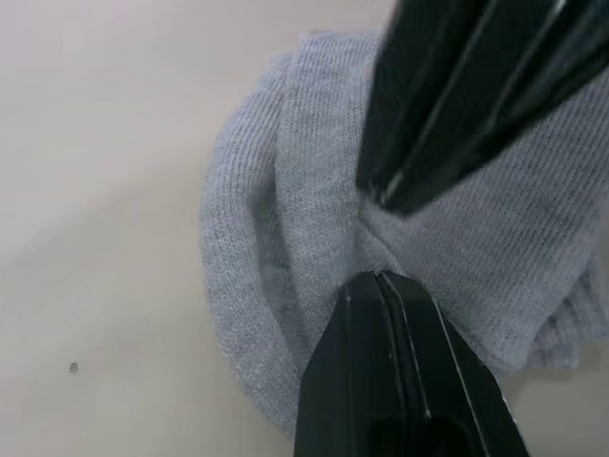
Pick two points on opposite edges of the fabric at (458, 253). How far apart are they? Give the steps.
True span ≈ 8.5 cm
Opposite edges: (200, 217), (600, 274)
Apparent span = sqrt((600 - 200)^2 + (274 - 217)^2) = 404 px
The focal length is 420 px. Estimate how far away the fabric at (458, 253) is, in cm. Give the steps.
Depth = focal length * true span / apparent span = 420 * 8.5 / 404 = 8.8 cm
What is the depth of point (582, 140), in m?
0.074
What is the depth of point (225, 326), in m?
0.088
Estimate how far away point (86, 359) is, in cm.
11.4
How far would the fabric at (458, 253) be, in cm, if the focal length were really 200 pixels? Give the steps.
Depth = focal length * true span / apparent span = 200 * 8.5 / 404 = 4.2 cm
